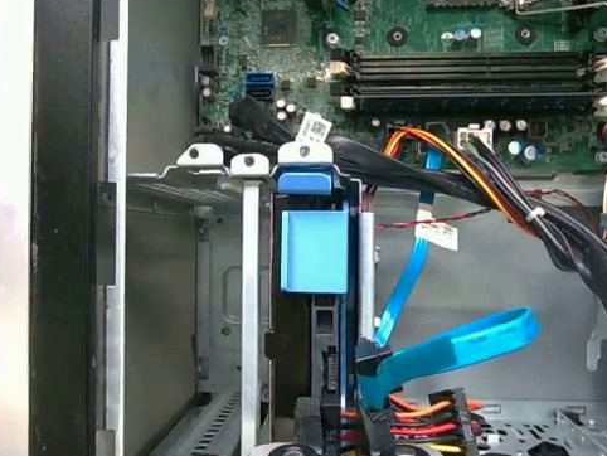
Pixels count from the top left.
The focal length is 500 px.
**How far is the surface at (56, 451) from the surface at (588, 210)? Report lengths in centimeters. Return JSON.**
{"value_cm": 29.4}

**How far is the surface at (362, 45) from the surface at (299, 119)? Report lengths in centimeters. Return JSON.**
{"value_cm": 5.8}

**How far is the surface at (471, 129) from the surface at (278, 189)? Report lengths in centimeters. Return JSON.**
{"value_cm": 15.7}

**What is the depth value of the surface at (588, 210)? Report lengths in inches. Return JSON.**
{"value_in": 11.6}

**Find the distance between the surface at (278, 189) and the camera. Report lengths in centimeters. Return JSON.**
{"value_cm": 15.8}

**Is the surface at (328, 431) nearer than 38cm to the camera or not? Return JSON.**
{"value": true}

